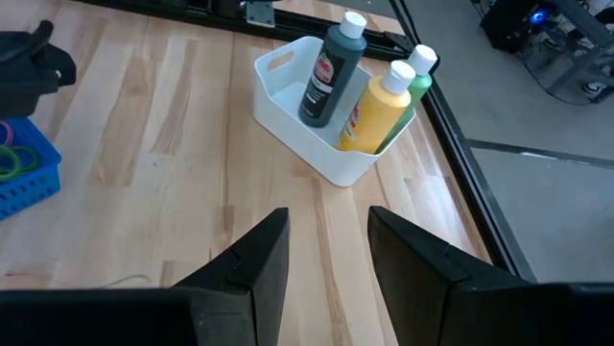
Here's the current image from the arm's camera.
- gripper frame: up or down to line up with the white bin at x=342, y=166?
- down
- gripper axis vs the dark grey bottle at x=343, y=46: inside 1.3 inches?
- no
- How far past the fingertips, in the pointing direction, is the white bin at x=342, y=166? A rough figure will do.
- 10 inches
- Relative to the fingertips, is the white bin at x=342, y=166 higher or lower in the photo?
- higher
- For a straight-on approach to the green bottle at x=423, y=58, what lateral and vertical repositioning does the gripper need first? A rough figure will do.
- right: 5 inches, up: 2 inches
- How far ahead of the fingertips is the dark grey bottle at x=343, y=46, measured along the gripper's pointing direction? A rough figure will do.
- 11 inches
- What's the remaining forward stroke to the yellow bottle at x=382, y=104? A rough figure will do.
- 9 inches
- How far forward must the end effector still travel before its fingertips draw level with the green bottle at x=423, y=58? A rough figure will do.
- 11 inches
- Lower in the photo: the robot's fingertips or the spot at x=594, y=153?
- the robot's fingertips
